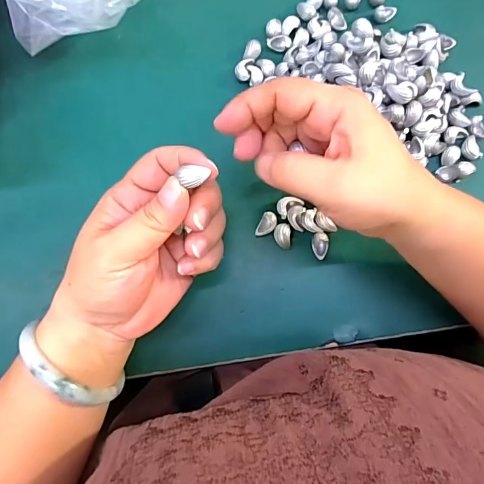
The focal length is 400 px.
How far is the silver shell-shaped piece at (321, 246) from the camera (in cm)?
30.3
